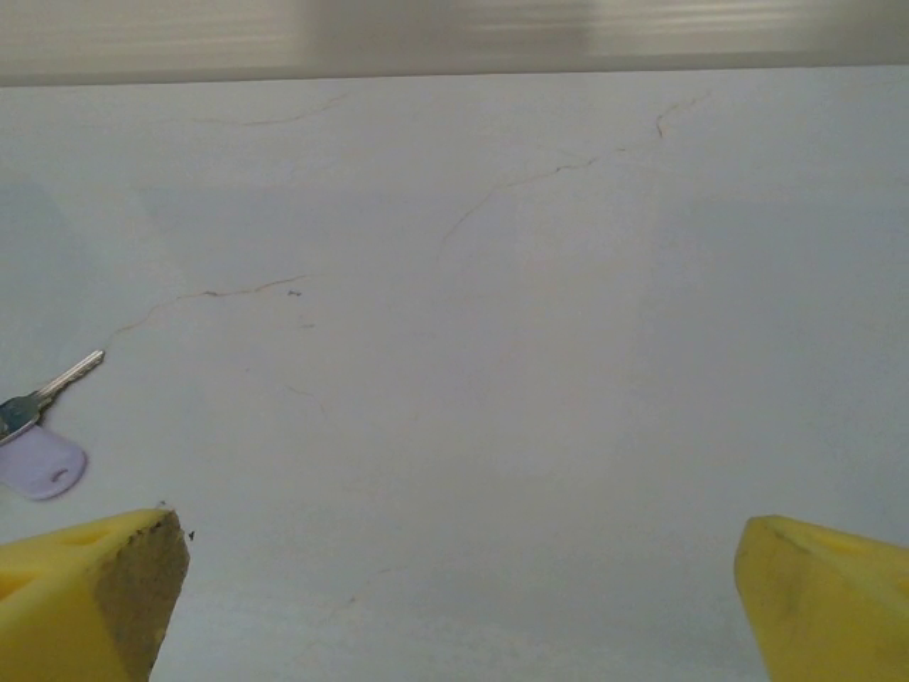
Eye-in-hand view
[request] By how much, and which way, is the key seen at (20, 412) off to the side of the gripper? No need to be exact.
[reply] Left by 0.18 meters
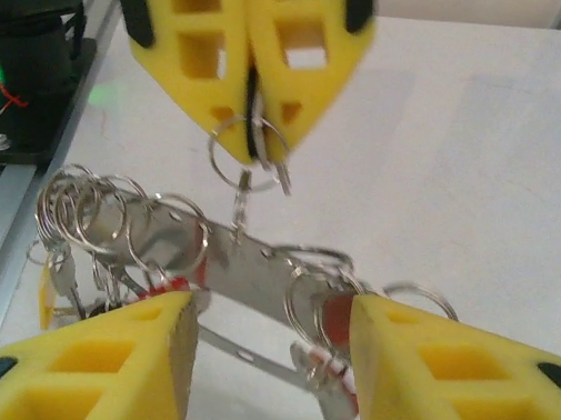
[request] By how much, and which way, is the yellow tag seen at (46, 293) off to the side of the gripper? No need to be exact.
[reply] Left by 0.12 meters
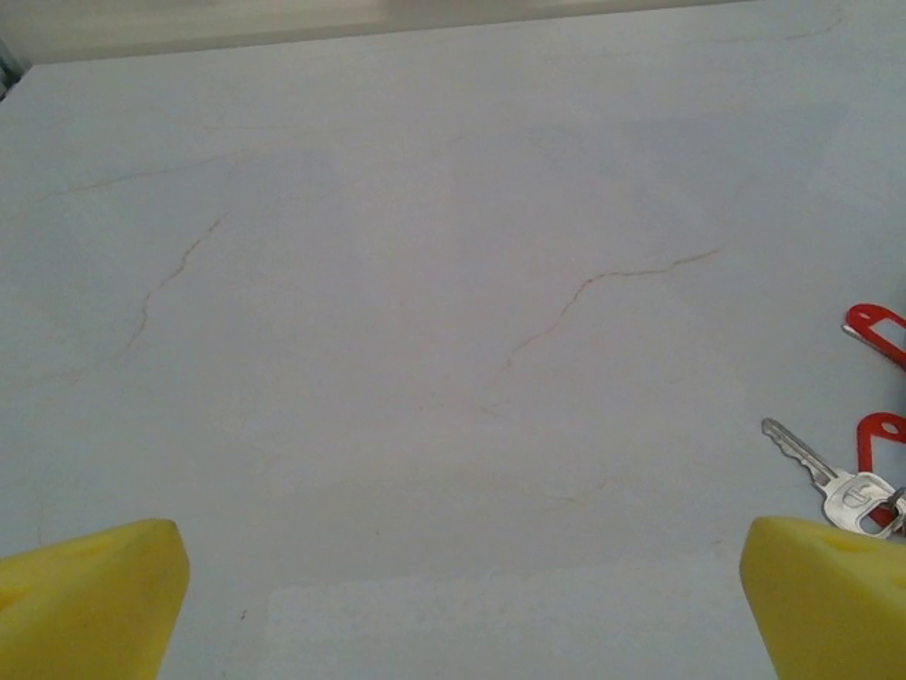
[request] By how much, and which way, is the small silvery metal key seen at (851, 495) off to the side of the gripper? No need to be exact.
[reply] Right by 0.14 meters
